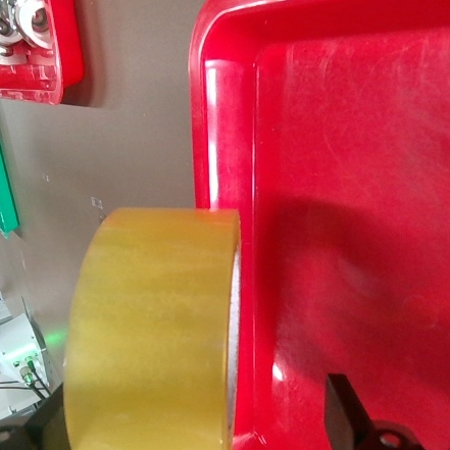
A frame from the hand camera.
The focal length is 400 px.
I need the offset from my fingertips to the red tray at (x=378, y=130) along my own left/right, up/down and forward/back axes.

71 mm right; 105 mm up; 17 mm forward.

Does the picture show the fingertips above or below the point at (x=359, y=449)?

Above.

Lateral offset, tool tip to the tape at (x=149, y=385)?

16 mm left.

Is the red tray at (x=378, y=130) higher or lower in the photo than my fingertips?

Higher.

